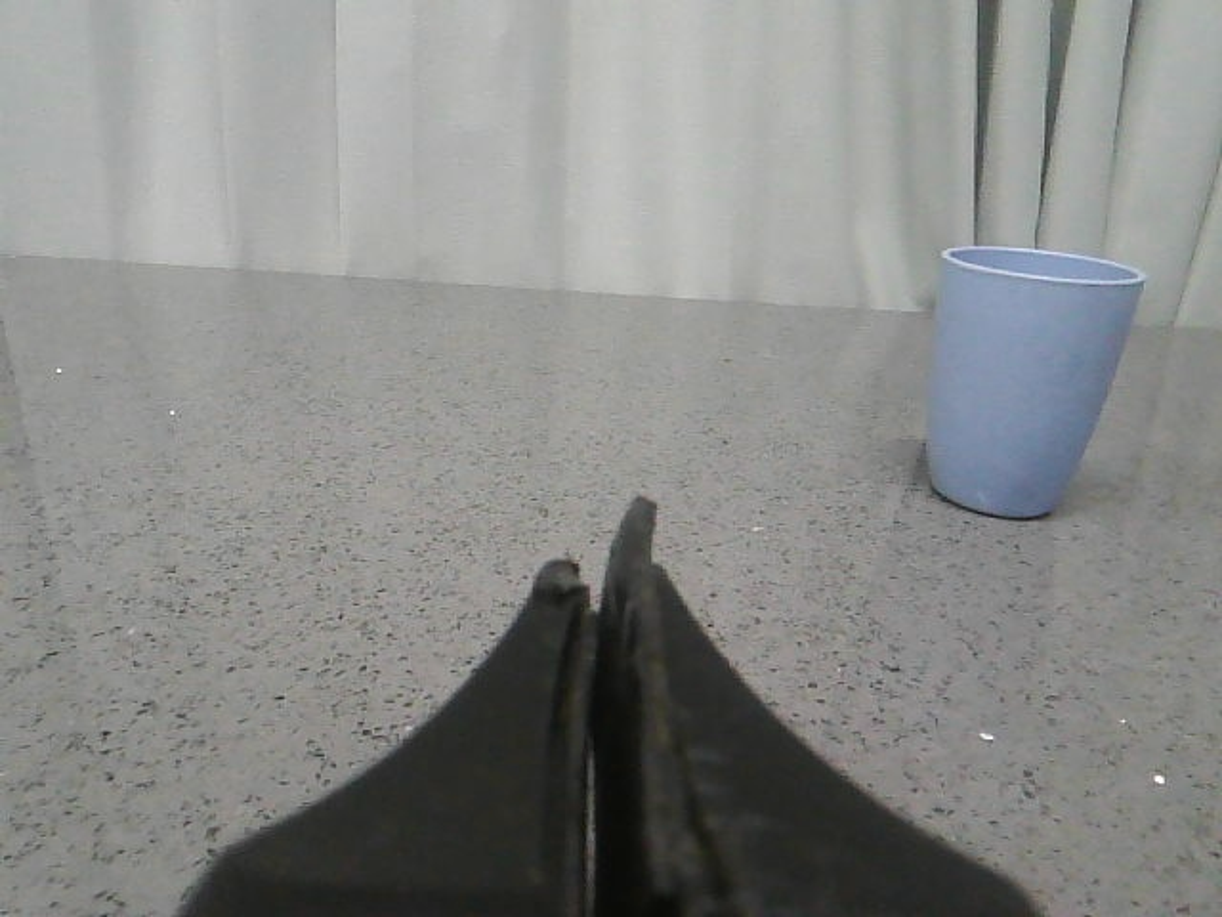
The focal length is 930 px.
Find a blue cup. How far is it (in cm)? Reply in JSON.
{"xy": [1030, 375], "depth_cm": 37.3}
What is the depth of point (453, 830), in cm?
6.3
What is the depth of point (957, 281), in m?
0.38
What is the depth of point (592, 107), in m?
0.74
